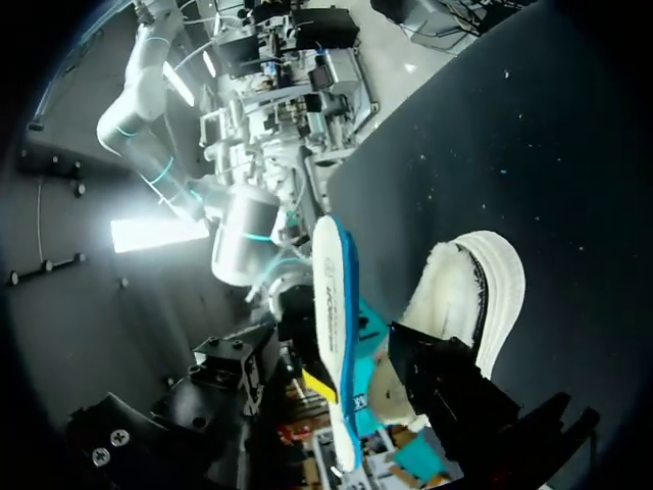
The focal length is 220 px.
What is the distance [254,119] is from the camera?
10.002ft

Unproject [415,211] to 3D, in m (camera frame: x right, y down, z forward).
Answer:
(0.098, -0.046, 0.237)

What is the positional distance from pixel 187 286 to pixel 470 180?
13.509ft

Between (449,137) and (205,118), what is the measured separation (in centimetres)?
225.6

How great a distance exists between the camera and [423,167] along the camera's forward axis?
19.4cm

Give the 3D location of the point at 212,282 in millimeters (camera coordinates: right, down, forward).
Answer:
(-2585, 673, 4119)

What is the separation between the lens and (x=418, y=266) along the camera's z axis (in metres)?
0.265

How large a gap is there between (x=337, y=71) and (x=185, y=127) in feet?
13.164

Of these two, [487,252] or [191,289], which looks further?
[191,289]

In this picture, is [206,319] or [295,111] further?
[206,319]

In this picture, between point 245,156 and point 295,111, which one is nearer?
point 245,156

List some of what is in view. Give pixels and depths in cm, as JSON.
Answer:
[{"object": "shoe", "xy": [480, 285], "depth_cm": 10.8}, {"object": "insole", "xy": [330, 296], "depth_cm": 13.2}]

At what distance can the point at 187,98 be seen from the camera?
302.8 cm

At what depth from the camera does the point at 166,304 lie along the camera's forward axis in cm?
252.0

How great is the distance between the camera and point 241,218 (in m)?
0.330

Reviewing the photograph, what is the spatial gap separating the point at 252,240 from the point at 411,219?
0.818 feet

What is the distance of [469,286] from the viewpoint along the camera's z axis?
0.377 ft

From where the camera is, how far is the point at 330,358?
0.146 metres
